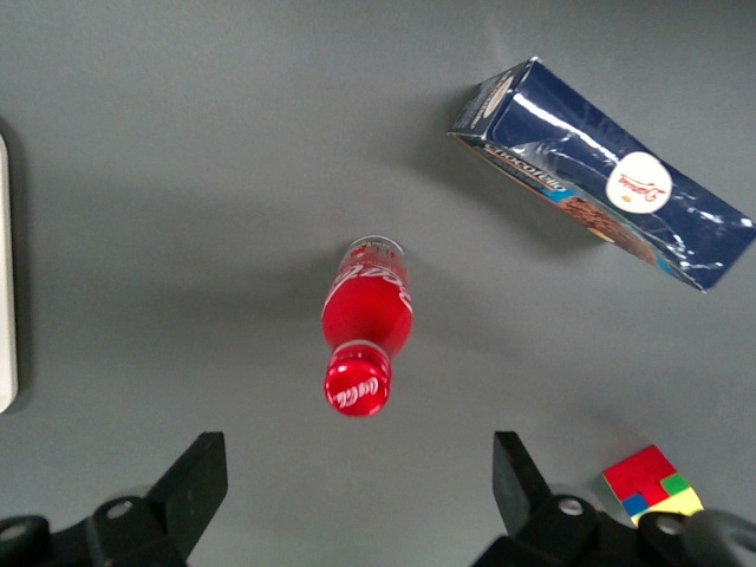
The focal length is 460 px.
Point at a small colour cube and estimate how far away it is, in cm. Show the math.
Location: (651, 484)
Edges: (622, 506), (679, 475)
Apparent size = sqrt((679 - 622)^2 + (506 - 475)^2) = 65 px
Real size: about 5.5 cm
Depth = focal length * real size / apparent size = 460 * 5.5 / 65 = 38.9 cm
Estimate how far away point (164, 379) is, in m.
0.40
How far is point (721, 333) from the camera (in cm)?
38.8
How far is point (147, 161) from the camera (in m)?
0.34
